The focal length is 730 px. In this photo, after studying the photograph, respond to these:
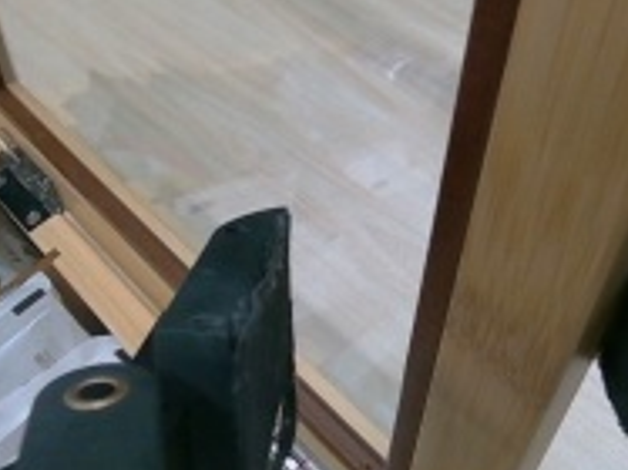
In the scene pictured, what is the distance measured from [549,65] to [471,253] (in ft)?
0.086

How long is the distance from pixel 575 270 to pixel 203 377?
39 mm

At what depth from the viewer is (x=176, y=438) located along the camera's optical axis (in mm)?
69

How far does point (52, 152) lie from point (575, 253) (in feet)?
0.640

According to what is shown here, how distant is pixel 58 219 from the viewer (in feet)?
0.773

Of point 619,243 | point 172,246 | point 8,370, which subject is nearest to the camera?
point 619,243

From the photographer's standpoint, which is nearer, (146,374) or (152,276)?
(146,374)

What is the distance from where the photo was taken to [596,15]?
58mm

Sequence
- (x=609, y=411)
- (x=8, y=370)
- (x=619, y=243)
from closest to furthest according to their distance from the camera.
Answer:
(x=619, y=243), (x=8, y=370), (x=609, y=411)

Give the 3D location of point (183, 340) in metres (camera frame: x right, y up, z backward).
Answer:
(-0.012, -0.010, -0.071)

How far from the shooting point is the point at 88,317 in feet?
0.757

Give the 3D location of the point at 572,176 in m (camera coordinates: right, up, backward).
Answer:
(0.025, 0.006, -0.067)

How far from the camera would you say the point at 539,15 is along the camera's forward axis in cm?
6.2

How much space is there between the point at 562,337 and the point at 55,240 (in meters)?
0.185

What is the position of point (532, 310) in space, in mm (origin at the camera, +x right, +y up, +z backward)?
(25, -9, -81)

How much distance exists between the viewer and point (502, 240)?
0.078 metres

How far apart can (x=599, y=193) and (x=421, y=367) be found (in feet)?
0.149

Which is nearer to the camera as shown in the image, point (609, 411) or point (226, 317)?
point (226, 317)

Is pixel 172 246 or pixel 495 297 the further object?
pixel 172 246

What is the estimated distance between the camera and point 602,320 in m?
0.082

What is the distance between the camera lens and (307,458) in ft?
0.586

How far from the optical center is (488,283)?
83 millimetres
